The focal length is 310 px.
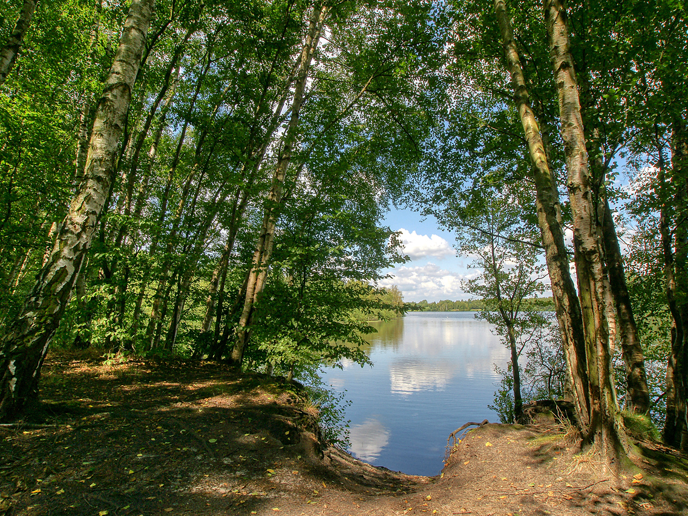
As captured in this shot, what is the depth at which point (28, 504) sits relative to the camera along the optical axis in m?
2.24

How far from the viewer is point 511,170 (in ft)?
28.8

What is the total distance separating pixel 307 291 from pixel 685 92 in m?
7.85

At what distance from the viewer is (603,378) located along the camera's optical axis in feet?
11.3

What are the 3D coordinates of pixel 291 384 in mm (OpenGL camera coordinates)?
(-1172, -2794, -6806)

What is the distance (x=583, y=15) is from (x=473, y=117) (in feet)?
8.61

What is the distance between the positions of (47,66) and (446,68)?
34.4 ft

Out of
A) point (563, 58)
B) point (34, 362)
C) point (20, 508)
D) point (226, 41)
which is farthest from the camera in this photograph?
point (226, 41)

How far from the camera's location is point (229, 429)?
13.6 feet

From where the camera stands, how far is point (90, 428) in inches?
138

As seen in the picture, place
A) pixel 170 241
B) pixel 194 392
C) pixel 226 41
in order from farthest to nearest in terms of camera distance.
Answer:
pixel 226 41 > pixel 170 241 > pixel 194 392

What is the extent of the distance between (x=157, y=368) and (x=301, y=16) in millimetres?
9801

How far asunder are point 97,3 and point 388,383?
818 inches

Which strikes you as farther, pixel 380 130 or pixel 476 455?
pixel 380 130

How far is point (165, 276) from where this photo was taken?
705 cm

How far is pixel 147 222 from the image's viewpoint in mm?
6022

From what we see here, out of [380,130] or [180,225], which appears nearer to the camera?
[180,225]

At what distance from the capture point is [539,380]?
15086mm

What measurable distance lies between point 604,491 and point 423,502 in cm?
173

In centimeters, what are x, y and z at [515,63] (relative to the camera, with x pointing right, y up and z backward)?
(273, 311, -495)

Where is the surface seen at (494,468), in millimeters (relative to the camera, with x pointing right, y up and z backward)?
(2022, -2837, -4164)

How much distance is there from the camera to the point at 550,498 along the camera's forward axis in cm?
303
